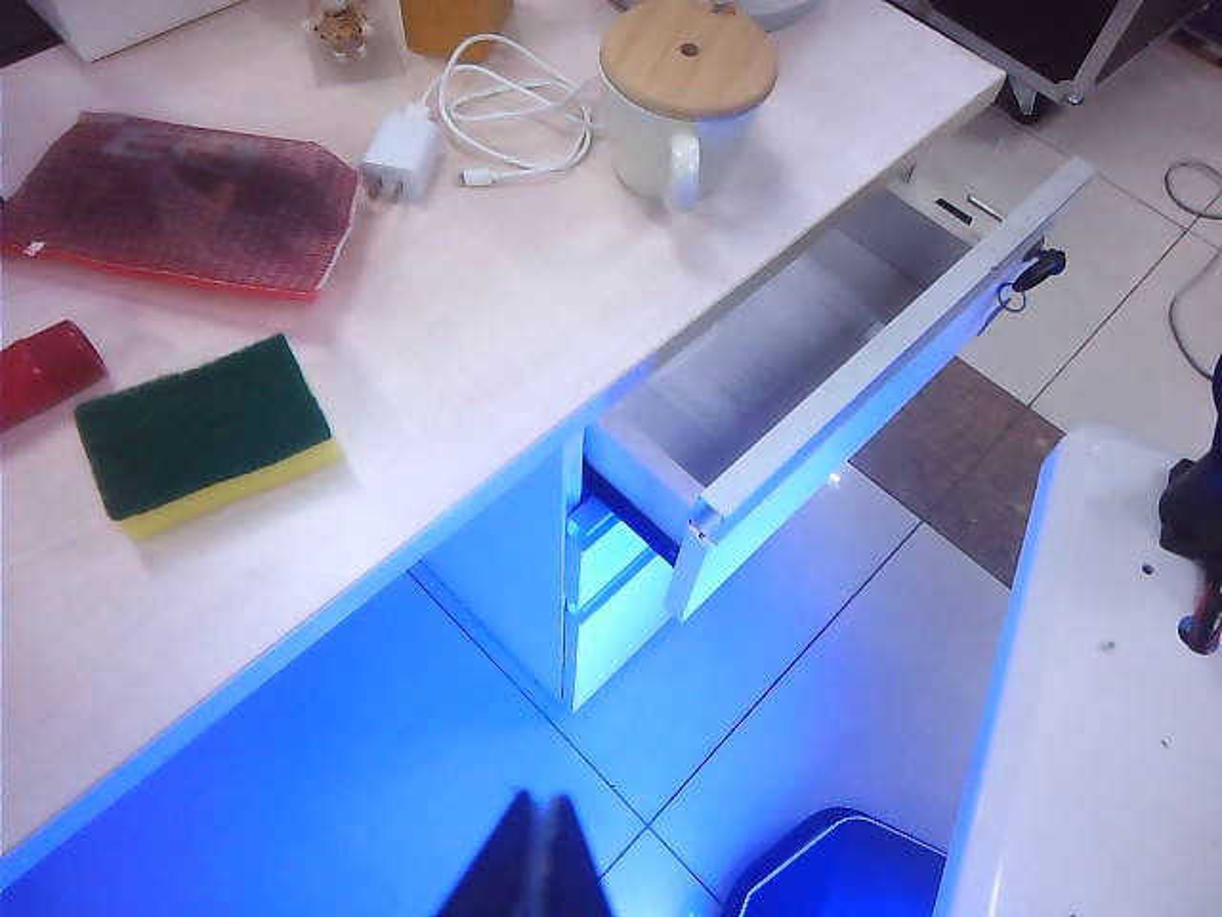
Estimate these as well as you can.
Quick check: the cleaning sponge located at (207, 430) wider than 2 inches? Format: JSON
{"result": true}
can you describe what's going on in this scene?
a pale desk holds a few everyday items, and one of the drawers beneath it is pulled open. the floor is tiled, and strong blue light washes over the lower part of the view. dark gripper tips poke in from the bottom edge.
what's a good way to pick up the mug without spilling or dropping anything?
grip its handle, keep it upright
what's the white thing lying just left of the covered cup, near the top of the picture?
a charger with a cable
